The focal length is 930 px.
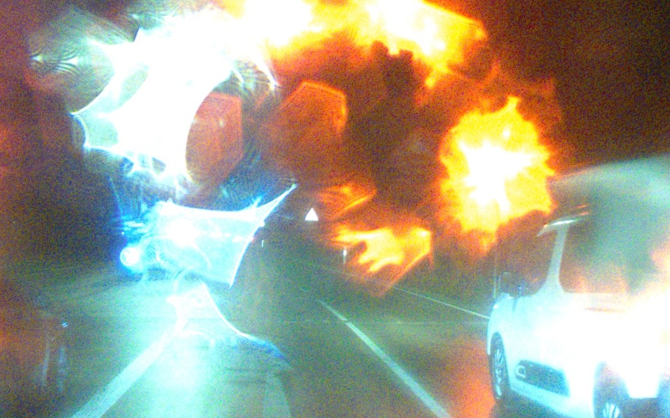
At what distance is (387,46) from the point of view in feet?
71.8

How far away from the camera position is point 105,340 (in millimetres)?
32315

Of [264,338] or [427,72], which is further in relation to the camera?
[427,72]

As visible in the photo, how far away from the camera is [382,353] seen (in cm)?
1284

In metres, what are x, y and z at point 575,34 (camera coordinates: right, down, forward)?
(5.27, -3.64, 20.60)

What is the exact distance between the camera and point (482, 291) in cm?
2391

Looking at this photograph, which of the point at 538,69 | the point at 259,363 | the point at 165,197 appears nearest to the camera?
the point at 259,363

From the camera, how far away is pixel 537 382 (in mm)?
7892

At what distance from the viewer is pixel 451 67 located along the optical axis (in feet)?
123

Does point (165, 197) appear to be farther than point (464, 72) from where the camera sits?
Yes

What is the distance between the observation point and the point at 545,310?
25.1ft

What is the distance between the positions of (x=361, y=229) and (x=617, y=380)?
53938 millimetres

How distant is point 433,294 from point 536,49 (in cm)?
1024

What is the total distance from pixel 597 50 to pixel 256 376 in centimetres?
1443

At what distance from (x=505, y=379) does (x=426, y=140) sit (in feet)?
123

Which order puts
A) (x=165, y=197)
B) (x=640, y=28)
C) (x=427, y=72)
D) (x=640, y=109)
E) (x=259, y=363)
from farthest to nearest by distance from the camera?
(x=165, y=197)
(x=427, y=72)
(x=640, y=109)
(x=640, y=28)
(x=259, y=363)

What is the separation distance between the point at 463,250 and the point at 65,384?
19.3m

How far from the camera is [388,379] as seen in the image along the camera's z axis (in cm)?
1017

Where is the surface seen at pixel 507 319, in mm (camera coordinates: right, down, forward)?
(1647, 1004, 8880)

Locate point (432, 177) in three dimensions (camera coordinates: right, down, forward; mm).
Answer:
(4838, -1505, 46401)

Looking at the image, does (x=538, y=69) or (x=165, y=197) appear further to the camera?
(x=165, y=197)

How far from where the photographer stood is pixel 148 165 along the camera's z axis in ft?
133

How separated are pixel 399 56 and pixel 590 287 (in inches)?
612
